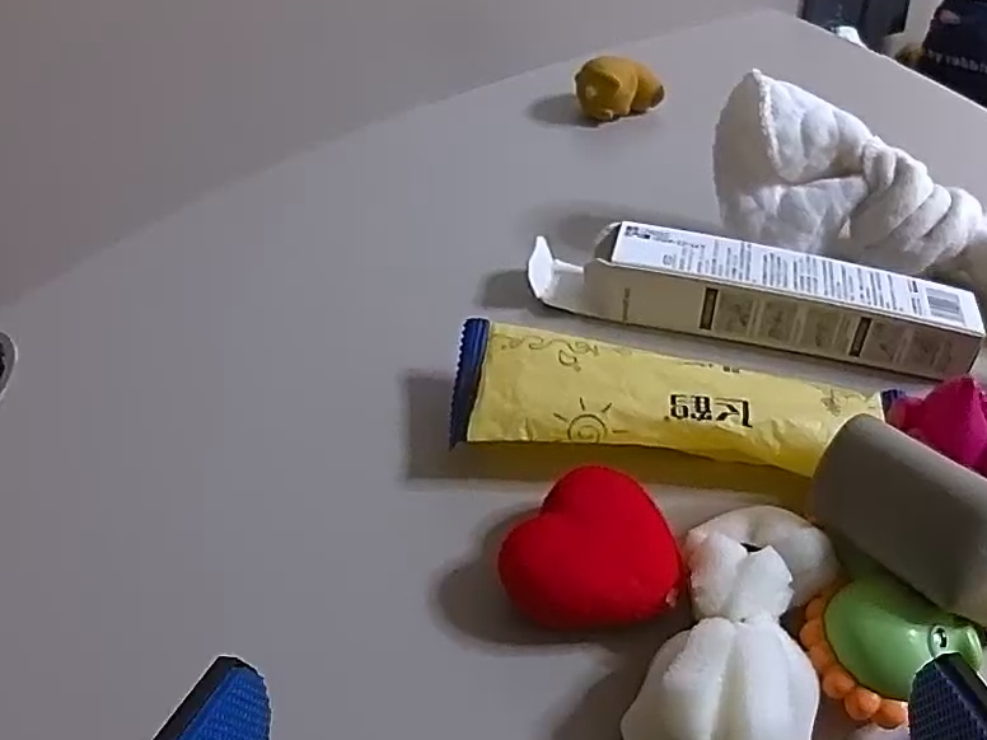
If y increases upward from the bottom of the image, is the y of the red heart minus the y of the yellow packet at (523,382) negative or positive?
negative
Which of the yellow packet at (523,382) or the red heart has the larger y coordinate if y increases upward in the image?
the yellow packet
